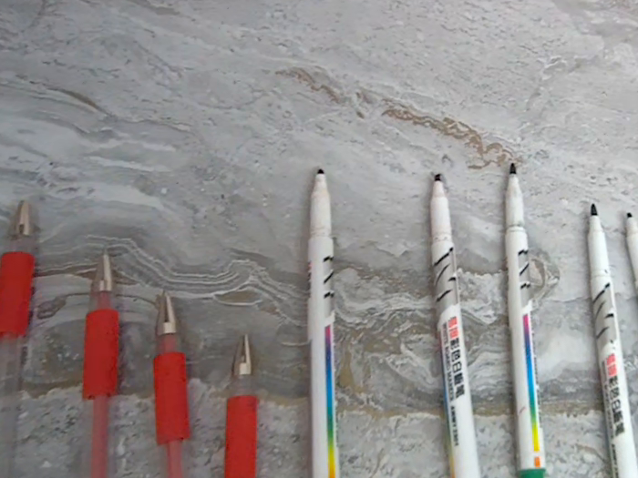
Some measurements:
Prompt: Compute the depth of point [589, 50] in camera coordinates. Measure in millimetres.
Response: 310 millimetres

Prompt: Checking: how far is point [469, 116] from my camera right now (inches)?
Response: 11.7 inches

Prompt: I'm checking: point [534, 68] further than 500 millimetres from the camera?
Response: Nope

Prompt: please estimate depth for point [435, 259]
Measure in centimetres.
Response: 26.2 centimetres

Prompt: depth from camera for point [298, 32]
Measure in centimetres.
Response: 32.6 centimetres

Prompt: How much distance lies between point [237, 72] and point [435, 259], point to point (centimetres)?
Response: 13.2 centimetres

